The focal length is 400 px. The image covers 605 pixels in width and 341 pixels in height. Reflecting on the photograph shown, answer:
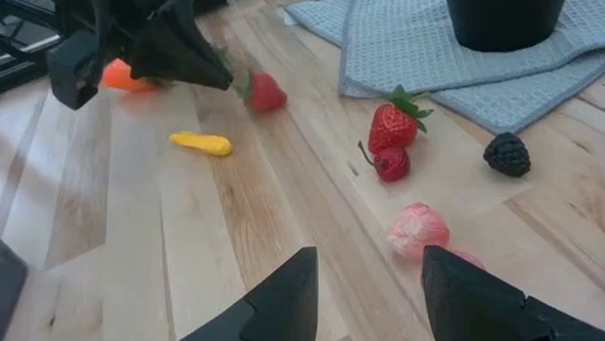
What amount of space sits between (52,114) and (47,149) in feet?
0.270

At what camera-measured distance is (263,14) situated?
53.4cm

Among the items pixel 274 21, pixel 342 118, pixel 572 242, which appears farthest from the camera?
pixel 274 21

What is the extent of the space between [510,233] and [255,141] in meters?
0.205

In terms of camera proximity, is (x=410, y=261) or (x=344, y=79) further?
(x=344, y=79)

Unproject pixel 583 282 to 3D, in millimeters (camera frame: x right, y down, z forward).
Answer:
(133, 53, 174)

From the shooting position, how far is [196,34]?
1.142ft

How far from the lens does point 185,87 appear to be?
441 millimetres

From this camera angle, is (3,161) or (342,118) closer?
(342,118)

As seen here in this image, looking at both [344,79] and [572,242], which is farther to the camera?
[344,79]

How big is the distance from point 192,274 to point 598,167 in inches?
9.87

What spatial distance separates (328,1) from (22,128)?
1.273ft

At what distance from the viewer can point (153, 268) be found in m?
0.263

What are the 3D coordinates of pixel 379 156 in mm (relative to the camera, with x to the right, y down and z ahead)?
(51, -9, 260)

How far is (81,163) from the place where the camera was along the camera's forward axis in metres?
0.387

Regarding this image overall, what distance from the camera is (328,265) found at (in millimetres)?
224

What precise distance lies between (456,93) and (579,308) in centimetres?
17.8

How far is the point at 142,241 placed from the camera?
0.285 m

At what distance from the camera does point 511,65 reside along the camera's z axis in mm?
302

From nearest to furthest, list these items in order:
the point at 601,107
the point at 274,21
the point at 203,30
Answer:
1. the point at 601,107
2. the point at 274,21
3. the point at 203,30

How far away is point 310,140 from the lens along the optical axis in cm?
31.3

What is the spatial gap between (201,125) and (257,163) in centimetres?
9.3

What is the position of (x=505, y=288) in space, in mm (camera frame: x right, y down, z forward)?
(40, 23, 74)
